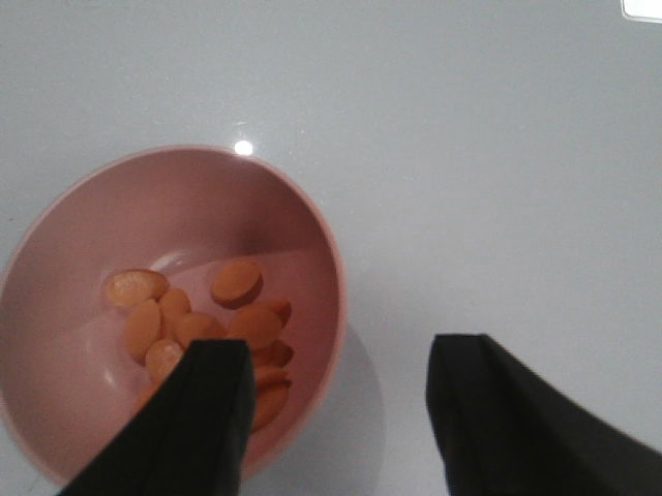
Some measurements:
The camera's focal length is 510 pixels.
### What's the distance to the spot at pixel 297,376 from the camera position? (Unit: centimeters) Reply in plain English.
The range from the camera to the spot at pixel 297,376 is 21.0 centimeters.

### In this picture, how far from the camera is the spot at pixel 21,171? (Unit: centimeters) Reply in plain English.
Looking through the camera, the spot at pixel 21,171 is about 27.7 centimeters away.

### Checking: how far is the spot at pixel 455,193 from my camera right now? (Unit: centimeters) Reply in plain English.
The spot at pixel 455,193 sits 26.7 centimeters from the camera.

### Can you tell how far the spot at pixel 403,394 is from the camera? (Unit: centimeters) Reply in plain English.
Relative to the camera, the spot at pixel 403,394 sits at a depth of 23.3 centimeters.

### From the camera, how far is the spot at pixel 618,270? (Unit: centimeters) Reply in plain English.
In this image, the depth of the spot at pixel 618,270 is roughly 25.1 centimeters.

### From the camera, how far is the spot at pixel 270,78? (Unit: centimeters) Reply in plain English.
From where the picture was taken, the spot at pixel 270,78 is about 29.6 centimeters away.

